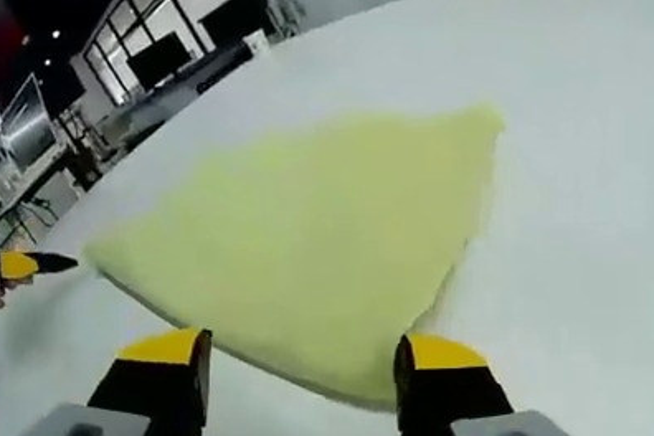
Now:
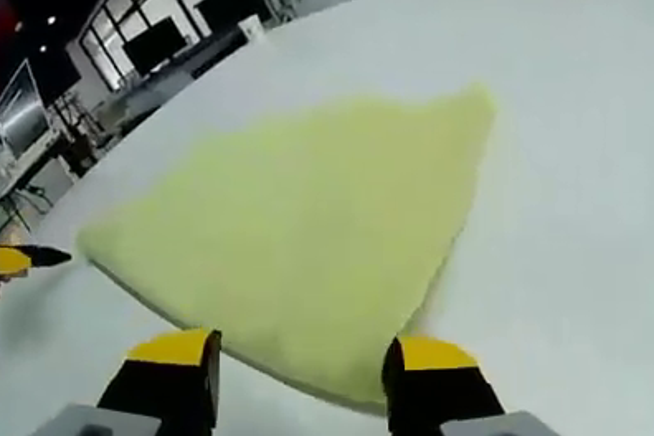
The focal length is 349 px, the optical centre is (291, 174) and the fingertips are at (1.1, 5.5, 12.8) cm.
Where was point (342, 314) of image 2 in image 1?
[352, 317]
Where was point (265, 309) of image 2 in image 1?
[275, 315]
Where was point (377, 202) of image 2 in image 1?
[387, 213]
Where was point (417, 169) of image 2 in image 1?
[425, 181]
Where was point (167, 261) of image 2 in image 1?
[178, 273]
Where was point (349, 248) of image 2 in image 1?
[359, 256]
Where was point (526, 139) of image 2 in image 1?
[529, 149]
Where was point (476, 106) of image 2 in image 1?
[481, 118]
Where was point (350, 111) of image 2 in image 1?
[358, 125]
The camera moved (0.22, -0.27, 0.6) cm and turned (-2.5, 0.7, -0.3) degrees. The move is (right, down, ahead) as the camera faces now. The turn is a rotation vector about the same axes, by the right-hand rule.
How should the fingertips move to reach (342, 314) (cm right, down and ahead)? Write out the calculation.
In image 1: (352, 317)
Lens distortion: too large to triangulate
Depth ≈ 14.9 cm
Right of the camera ≈ 2.3 cm
Down from the camera ≈ 6.4 cm
Offset = (right, down, depth) − fingertips = (2.3, 6.4, 14.9) − (1.1, 5.5, 12.8) = (1.2, 0.9, 2.1) cm
Between the fingers? no
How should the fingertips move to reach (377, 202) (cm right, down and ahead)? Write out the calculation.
In image 1: (387, 213)
Lens distortion: small
Without the rotation = (387, 213) rotated by (2.5, -0.7, 0.3) degrees = (382, 198)
Parallax in x = 382 − 377 = 5 px, too small to triangulate
Depth ≈ 20.2 cm
Right of the camera = (x − centre x) × depth ÷ focal length = (377 − 291) × 20.2 ÷ 349 = 5.0 cm
Down from the camera = (y − centre y) × depth ÷ focal length = (202 − 174) × 20.2 ÷ 349 = 1.6 cm
Offset = (right, down, depth) − fingertips = (5.0, 1.6, 20.2) − (1.1, 5.5, 12.8) = (3.9, -3.9, 7.4) cm
Between the fingers? no
